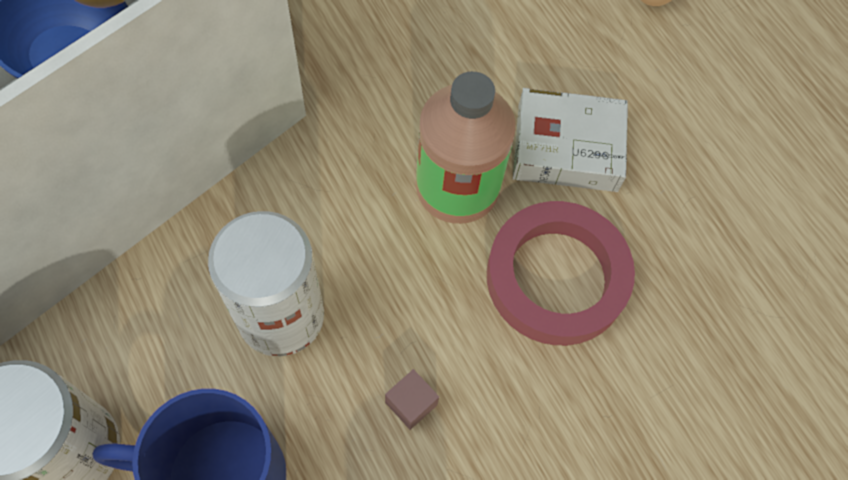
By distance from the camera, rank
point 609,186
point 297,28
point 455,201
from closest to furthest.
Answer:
1. point 455,201
2. point 609,186
3. point 297,28

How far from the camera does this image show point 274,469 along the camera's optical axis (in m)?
0.551

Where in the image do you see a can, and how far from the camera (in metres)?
[268, 282], 0.542 metres

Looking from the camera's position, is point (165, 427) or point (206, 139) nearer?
point (165, 427)

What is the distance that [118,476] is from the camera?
0.609 m

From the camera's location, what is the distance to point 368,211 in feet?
2.296

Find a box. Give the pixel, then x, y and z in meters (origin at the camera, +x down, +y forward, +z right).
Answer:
[571,140], at (-0.081, 0.701, 0.120)

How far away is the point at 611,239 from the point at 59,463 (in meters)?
0.419

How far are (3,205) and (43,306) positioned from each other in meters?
0.137

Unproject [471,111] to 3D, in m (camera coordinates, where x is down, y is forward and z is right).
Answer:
(-0.087, 0.580, 0.032)

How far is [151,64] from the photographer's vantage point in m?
0.541

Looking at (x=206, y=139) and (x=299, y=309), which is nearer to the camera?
(x=299, y=309)

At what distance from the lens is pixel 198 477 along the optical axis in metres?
0.607

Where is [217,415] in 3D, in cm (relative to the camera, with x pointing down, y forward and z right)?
(12.3, 60.3, -14.5)

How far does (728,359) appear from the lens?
2.169 ft

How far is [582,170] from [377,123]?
6.98 inches

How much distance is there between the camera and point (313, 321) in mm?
620

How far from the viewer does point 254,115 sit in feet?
2.208

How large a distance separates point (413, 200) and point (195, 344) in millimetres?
206
